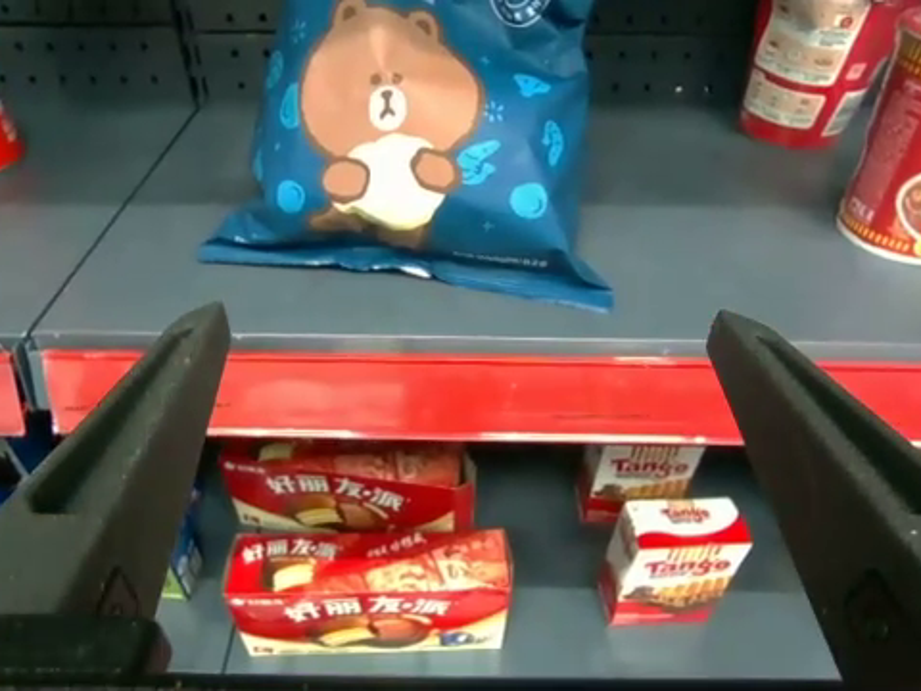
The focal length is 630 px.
(1) What's the range from the camera to the blue snack bag at (421, 127)?
1: 0.287 m
2: 0.410 m
Solution: 1
(2) Depth reading at the orange box at (357, 592)?
1: 0.355 m
2: 0.505 m
3: 0.250 m
Solution: 2
(3) Actual length of the orange box at (357, 592), please.
1: 0.229 m
2: 0.387 m
Solution: 1
